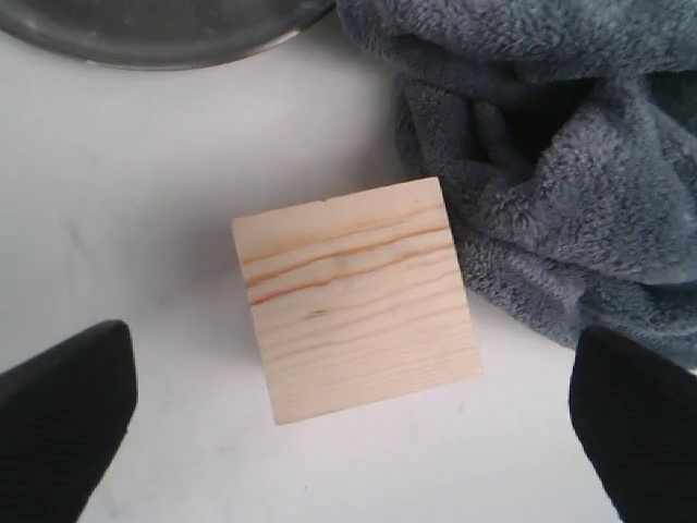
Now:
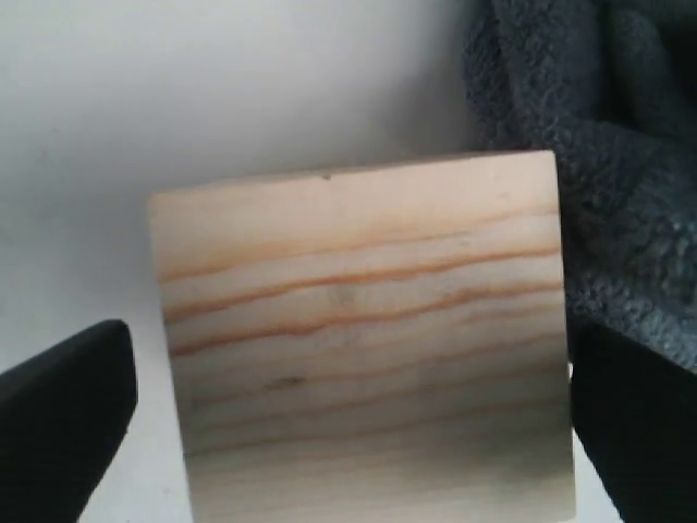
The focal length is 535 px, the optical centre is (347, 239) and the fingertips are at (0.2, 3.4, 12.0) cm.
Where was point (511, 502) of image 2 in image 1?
[447, 366]
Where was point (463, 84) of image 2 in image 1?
[396, 149]
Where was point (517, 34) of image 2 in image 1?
[423, 119]
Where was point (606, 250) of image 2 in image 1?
[475, 220]
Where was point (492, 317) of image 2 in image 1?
[421, 265]
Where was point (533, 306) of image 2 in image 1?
[440, 257]
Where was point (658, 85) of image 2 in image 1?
[497, 139]
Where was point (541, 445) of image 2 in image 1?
[458, 331]
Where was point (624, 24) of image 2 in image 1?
[481, 110]
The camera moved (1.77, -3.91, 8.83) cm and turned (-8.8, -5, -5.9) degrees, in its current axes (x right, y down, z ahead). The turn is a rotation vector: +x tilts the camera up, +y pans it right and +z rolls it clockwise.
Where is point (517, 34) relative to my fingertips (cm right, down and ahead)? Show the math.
Same point in image 1: (423, 119)
Lens distortion: too large to triangulate
Estimated depth: about 13.8 cm
Right of the camera = (x - centre x) * depth / focal length = (517 - 347) * 13.8 / 535 = 4.4 cm
Down from the camera = (y - centre y) * depth / focal length = (34 - 239) * 13.8 / 535 = -5.3 cm
From the fingertips = (right, down, depth) - fingertips = (4.4, -5.3, 13.8) - (0.2, 3.4, 12.0) = (4.2, -8.7, 1.8) cm
Between the fingers? no
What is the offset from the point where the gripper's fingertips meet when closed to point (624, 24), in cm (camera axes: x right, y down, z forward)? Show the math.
Same point in image 1: (481, 110)
Lens distortion: small
With the camera's turn undone = (481, 110) rotated by (8.8, 5, 5.9) degrees = (558, 32)
Parallax in x = 558 - 624 = -66 px
Pixels from centre = 558 - 347 = 211 px
Depth = (focal length * move right - pixels from centre * move ahead) / parallax = (535 * 1.77 - 211 * 8.83) / (-66) = (946.95 - 1863.13) / (-66) = -916.18 / (-66) = 13.9 cm
Right of the camera = (x - centre x) * depth / focal length = (624 - 347) * 13.9 / 535 = 7.2 cm
Down from the camera = (y - centre y) * depth / focal length = (24 - 239) * 13.9 / 535 = -5.6 cm
From the fingertips = (right, down, depth) - fingertips = (7.2, -5.6, 13.9) - (0.2, 3.4, 12.0) = (7.0, -9.0, 1.9) cm
Between the fingers? no
